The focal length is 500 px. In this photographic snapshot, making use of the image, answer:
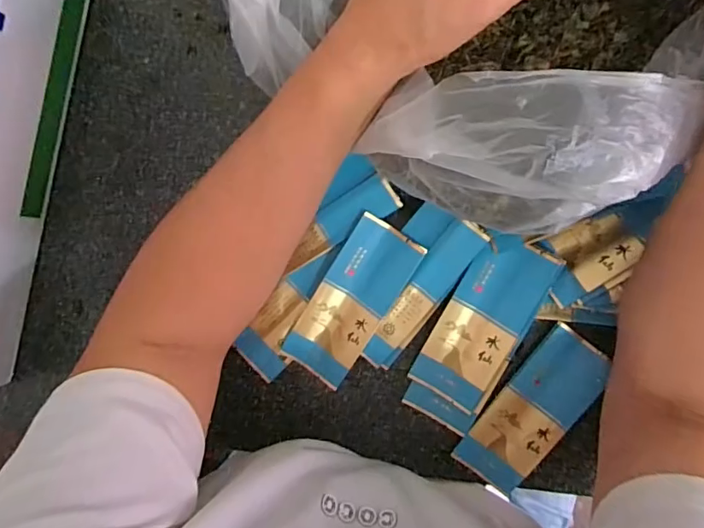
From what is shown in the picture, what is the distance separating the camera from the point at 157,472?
27.0 cm

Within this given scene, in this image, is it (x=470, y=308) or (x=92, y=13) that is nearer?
(x=470, y=308)

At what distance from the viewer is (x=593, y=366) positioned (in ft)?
1.185

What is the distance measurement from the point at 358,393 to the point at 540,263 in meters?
0.169

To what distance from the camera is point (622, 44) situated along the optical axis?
265 millimetres

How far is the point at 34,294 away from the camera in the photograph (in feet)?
1.415

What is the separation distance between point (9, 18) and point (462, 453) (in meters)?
0.446

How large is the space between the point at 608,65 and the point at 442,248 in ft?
0.503

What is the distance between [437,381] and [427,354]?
2.2 centimetres

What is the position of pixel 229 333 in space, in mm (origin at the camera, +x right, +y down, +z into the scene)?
(-82, 47, 339)

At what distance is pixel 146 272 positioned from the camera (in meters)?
0.306

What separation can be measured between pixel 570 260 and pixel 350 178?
0.169m

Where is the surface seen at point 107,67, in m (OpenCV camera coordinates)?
(-0.200, -0.161, 0.418)

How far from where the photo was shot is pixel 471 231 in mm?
361

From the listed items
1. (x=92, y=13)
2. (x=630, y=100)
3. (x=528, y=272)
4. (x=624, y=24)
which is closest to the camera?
(x=630, y=100)

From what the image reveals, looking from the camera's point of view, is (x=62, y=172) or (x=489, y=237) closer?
(x=489, y=237)

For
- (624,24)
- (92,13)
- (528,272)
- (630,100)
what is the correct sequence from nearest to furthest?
(630,100)
(624,24)
(528,272)
(92,13)

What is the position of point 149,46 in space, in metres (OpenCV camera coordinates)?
(-0.165, -0.177, 0.415)

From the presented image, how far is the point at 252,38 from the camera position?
0.280 meters

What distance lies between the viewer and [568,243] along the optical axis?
0.359 meters

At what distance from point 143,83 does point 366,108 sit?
24.0 centimetres

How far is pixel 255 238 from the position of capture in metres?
0.303

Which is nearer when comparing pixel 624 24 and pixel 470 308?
pixel 624 24
